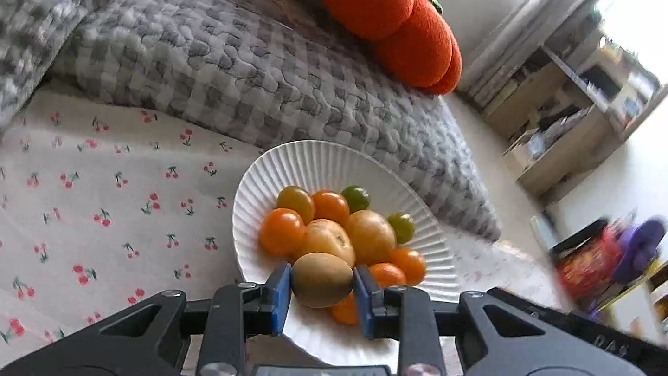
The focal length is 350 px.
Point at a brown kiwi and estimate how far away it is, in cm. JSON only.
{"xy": [323, 279], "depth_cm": 13.6}
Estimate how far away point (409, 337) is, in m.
0.07
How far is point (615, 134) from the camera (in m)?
1.43
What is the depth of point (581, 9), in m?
1.66
